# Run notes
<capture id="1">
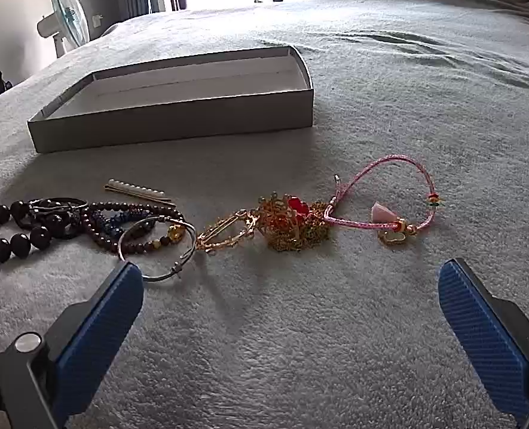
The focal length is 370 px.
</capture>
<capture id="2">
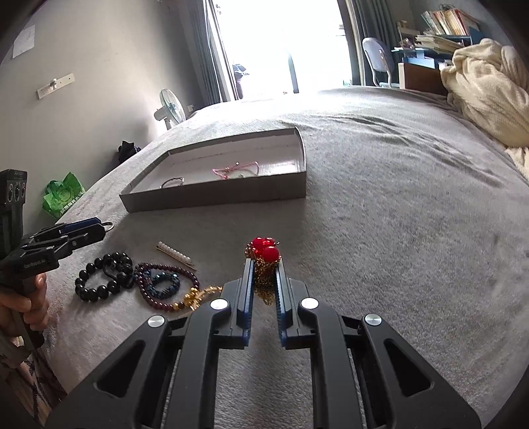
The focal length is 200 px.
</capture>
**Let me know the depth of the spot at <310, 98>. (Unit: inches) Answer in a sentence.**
The z-distance from the camera to the spot at <310, 98> is 29.9 inches.

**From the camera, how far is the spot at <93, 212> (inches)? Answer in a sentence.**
The camera depth at the spot at <93, 212> is 13.3 inches.

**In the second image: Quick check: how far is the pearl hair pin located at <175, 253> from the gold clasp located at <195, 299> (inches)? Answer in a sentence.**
distance from the pearl hair pin located at <175, 253> to the gold clasp located at <195, 299> is roughly 2.6 inches

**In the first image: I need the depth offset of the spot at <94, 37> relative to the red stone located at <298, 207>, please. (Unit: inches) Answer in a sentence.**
Behind the red stone located at <298, 207>, at a greater camera distance, sits the spot at <94, 37>, by 76.3 inches.

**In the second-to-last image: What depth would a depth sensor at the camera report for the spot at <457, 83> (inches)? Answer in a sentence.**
The camera depth at the spot at <457, 83> is 15.0 inches.

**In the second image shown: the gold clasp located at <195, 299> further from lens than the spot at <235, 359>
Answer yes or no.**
yes

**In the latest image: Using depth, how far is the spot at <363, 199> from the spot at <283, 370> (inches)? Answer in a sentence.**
Taking depth into account, the spot at <363, 199> and the spot at <283, 370> are 7.7 inches apart.

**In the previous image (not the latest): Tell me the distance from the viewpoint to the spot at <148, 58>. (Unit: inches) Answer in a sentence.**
The depth of the spot at <148, 58> is 24.7 inches.

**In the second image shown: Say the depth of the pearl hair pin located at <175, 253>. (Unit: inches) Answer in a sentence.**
Measured from the camera, the pearl hair pin located at <175, 253> is 7.8 inches away.

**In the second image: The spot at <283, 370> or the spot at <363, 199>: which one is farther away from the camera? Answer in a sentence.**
Ranking the spot at <283, 370> and the spot at <363, 199> by depth, the farther comes out as the spot at <363, 199>.

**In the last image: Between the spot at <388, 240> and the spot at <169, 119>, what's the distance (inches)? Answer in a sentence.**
From the spot at <388, 240> to the spot at <169, 119> it is 80.8 inches.

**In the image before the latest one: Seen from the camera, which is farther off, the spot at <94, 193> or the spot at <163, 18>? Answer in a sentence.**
Comparing the spot at <163, 18> and the spot at <94, 193>, the more distant object is the spot at <163, 18>.

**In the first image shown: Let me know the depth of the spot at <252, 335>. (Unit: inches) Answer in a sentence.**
The spot at <252, 335> appears at a camera distance of 6.2 inches.

